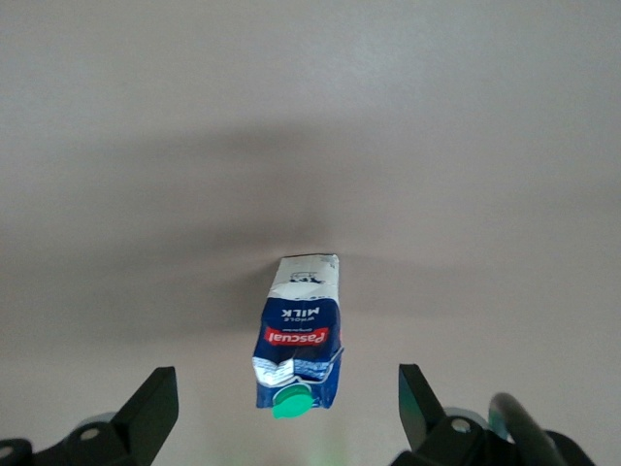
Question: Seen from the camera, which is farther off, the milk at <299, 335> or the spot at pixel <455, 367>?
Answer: The spot at pixel <455, 367>.

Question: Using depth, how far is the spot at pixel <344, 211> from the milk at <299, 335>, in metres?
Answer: Roughly 0.184 m.

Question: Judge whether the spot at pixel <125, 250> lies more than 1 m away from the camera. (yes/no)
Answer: No.

